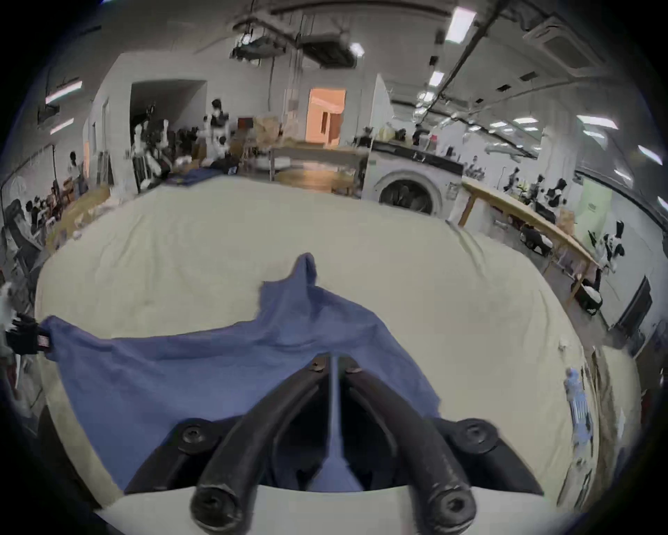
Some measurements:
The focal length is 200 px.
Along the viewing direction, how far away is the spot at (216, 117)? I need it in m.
2.400
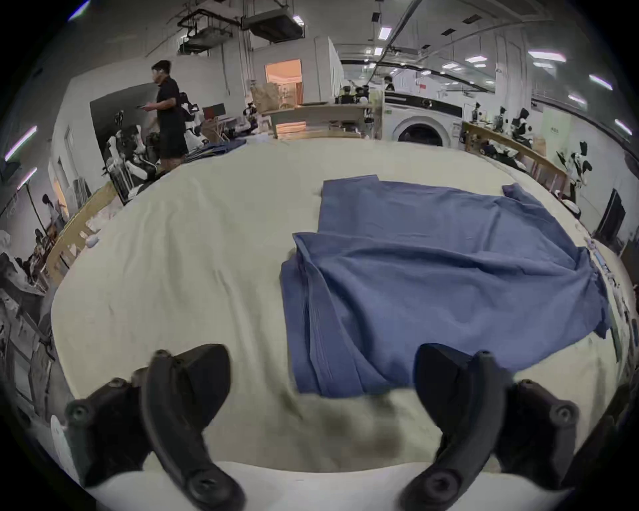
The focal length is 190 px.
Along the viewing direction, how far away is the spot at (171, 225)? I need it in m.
0.287
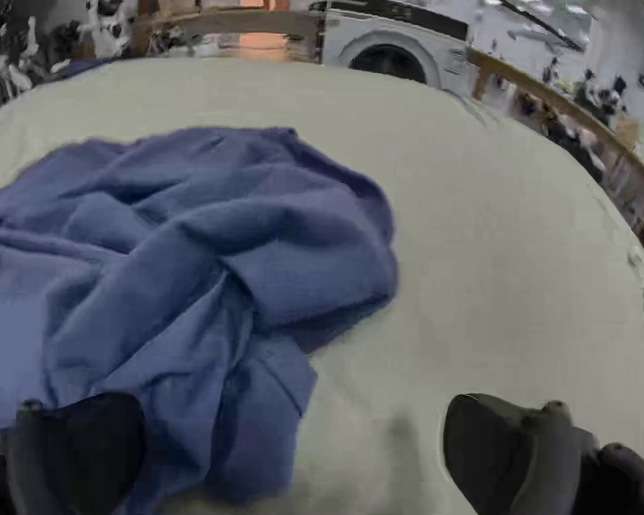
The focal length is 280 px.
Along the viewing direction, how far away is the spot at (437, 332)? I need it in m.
0.145
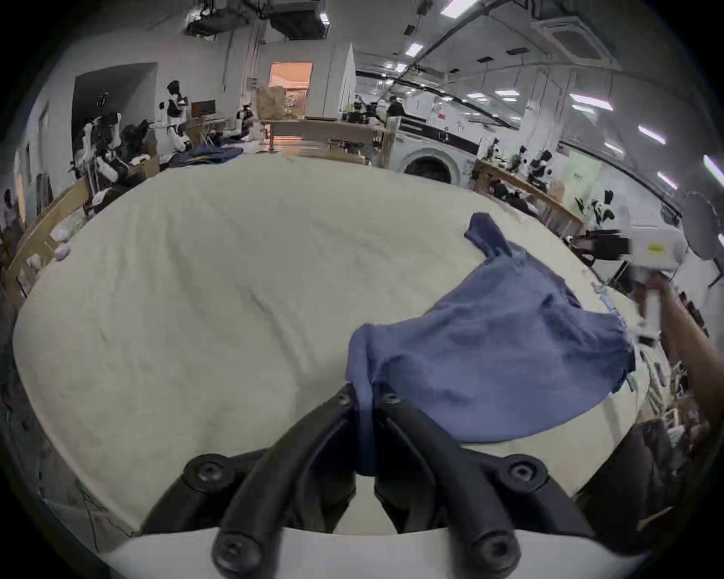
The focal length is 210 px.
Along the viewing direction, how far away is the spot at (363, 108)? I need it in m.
1.972
